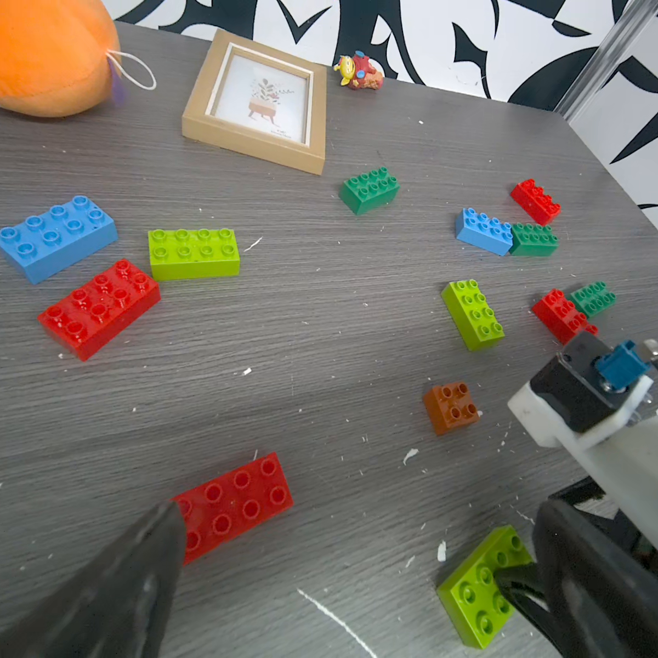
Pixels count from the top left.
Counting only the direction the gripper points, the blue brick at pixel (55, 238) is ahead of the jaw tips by 0.184 m.
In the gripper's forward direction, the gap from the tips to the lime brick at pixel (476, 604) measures 0.061 m.
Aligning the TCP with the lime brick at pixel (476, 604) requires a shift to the right.
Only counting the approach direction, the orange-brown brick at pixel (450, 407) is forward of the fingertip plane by 0.161 m.
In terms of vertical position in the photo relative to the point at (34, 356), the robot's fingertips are further down.
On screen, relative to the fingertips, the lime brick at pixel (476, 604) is lower.
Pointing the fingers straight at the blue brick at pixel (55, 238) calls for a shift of 0.203 m left and 0.019 m up.
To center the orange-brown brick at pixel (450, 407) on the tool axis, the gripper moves 0.076 m right and 0.099 m down.
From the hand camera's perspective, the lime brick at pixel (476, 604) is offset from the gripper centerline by 0.156 m down.
